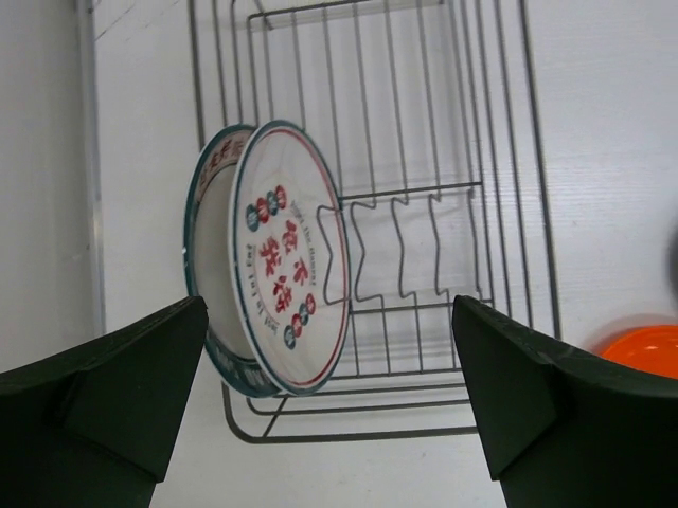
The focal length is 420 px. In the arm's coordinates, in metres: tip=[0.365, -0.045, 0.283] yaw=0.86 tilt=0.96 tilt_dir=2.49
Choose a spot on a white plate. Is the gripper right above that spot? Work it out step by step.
White plate: at (290, 259)
Spot straight below the gripper: (360, 293)
Error right in the picture: about -0.050 m
Error up in the picture: about 0.029 m
Picture right, in the arm's axes = (cos(yaw), sin(yaw)) = (cos(0.86), sin(0.86)) = (0.652, 0.758)
Picture up, in the arm's axes = (-sin(yaw), cos(yaw)) = (-0.758, 0.652)
Move = error right * picture right + error up * picture up = -0.050 * (0.652, 0.758) + 0.029 * (-0.758, 0.652) = (-0.055, -0.019) m
New position = tip + move = (0.365, -0.045) + (-0.055, -0.019) = (0.310, -0.064) m
Length of the move = sqrt((-0.055)^2 + (-0.019)^2) = 0.058 m
Lined up (within 0.02 m)? 0.058 >= 0.02, so no
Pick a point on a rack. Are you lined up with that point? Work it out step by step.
Rack: at (413, 92)
Spot straight below the gripper: (360, 293)
Error right in the picture: about 0.057 m
Error up in the picture: about 0.199 m
Picture right, in the arm's axes = (cos(yaw), sin(yaw)) = (cos(0.86), sin(0.86)) = (0.652, 0.758)
Picture up, in the arm's axes = (-sin(yaw), cos(yaw)) = (-0.758, 0.652)
Move = error right * picture right + error up * picture up = 0.057 * (0.652, 0.758) + 0.199 * (-0.758, 0.652) = (-0.114, 0.173) m
New position = tip + move = (0.365, -0.045) + (-0.114, 0.173) = (0.251, 0.128) m
Length of the move = sqrt((-0.114)^2 + 0.173^2) = 0.207 m
Lined up (within 0.02 m)? 0.207 >= 0.02, so no
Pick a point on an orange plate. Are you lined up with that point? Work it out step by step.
Orange plate: at (648, 349)
Spot straight below the gripper: (360, 293)
Error right in the picture: about 0.265 m
Error up in the picture: about -0.054 m
Picture right, in the arm's axes = (cos(yaw), sin(yaw)) = (cos(0.86), sin(0.86)) = (0.652, 0.758)
Picture up, in the arm's axes = (-sin(yaw), cos(yaw)) = (-0.758, 0.652)
Move = error right * picture right + error up * picture up = 0.265 * (0.652, 0.758) + (-0.054) * (-0.758, 0.652) = (0.214, 0.166) m
New position = tip + move = (0.365, -0.045) + (0.214, 0.166) = (0.579, 0.121) m
Length of the move = sqrt(0.214^2 + 0.166^2) = 0.271 m
Lined up (within 0.02 m)? 0.271 >= 0.02, so no
